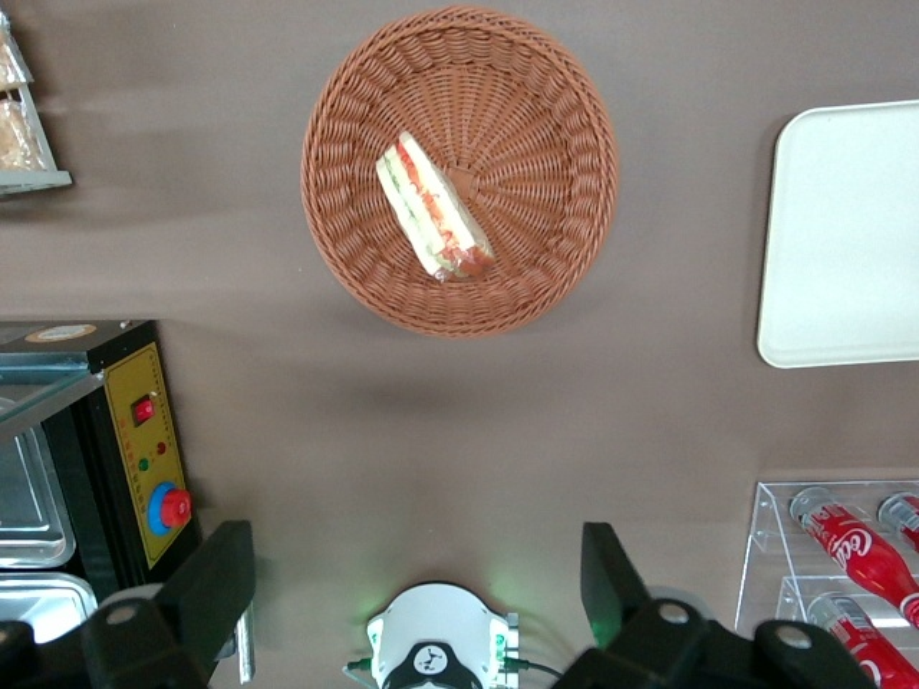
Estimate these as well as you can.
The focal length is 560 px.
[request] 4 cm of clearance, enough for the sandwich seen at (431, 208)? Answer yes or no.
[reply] No
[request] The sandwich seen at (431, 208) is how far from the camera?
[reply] 48.3 cm
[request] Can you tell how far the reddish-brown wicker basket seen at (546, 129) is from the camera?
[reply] 53.6 cm
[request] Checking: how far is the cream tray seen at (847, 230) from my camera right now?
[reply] 56.9 cm
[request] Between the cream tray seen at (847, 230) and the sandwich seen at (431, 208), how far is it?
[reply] 43.2 cm
